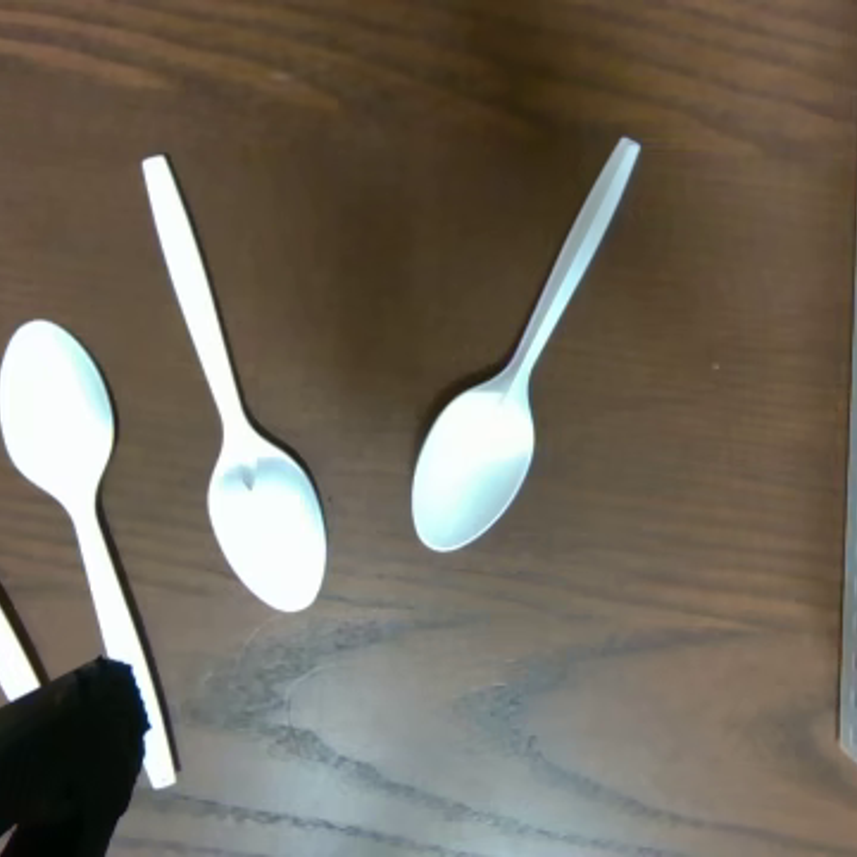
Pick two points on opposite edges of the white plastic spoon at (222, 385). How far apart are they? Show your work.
True span ≈ 17.0 cm
Edge pixels: (148, 161), (297, 608)
Apparent span = √((297 − 148)² + (608 − 161)²) = 471 px
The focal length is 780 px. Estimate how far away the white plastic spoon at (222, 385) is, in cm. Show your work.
Distance from the camera = focal length × true span / apparent span = 780 × 17.0 / 471 = 28.2 cm
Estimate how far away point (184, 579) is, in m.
0.275
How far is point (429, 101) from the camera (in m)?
0.288
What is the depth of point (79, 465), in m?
0.272
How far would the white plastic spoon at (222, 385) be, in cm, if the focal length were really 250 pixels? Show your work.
Distance from the camera = focal length × true span / apparent span = 250 × 17.0 / 471 = 9.0 cm
